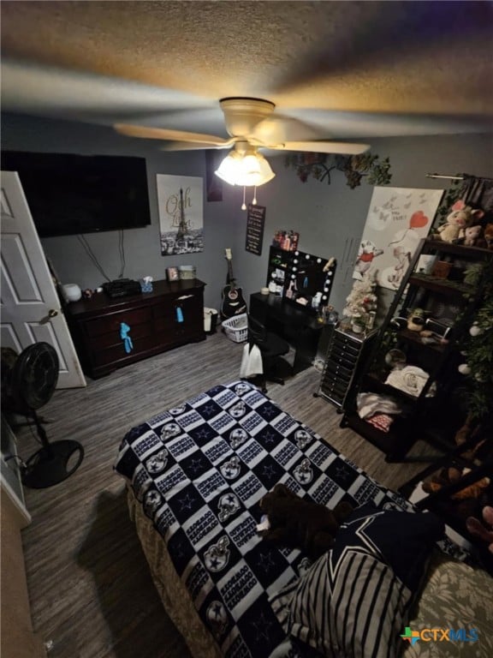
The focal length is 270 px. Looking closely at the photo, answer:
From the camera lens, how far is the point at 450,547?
49.0 inches

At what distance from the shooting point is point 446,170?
1.93m

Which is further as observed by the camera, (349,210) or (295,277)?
(295,277)

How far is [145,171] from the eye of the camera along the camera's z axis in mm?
2799

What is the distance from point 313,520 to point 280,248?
2795 millimetres

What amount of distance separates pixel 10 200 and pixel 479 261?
3.28m

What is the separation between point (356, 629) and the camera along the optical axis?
796 millimetres

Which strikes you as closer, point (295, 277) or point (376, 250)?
point (376, 250)

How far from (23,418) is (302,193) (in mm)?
3441

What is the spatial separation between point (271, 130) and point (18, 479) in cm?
277

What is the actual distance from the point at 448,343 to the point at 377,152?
65.5 inches

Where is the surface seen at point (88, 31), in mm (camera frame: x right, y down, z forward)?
(-319, -600, 539)

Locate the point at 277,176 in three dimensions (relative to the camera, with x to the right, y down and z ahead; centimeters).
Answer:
(36, -176, 310)

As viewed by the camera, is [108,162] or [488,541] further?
[108,162]

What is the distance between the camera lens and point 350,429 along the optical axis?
8.18 feet

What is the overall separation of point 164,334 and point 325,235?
2.16 meters

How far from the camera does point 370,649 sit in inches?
29.9

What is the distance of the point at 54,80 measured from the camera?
0.90m

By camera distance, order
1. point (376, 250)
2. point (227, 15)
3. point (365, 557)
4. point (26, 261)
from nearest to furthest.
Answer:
point (227, 15) → point (365, 557) → point (26, 261) → point (376, 250)

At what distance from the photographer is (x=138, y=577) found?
151cm

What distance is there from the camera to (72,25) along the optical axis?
0.52 m

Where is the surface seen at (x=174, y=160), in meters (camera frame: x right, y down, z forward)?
(-0.81, -1.89, 3.00)

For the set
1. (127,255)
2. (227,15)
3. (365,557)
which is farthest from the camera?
(127,255)
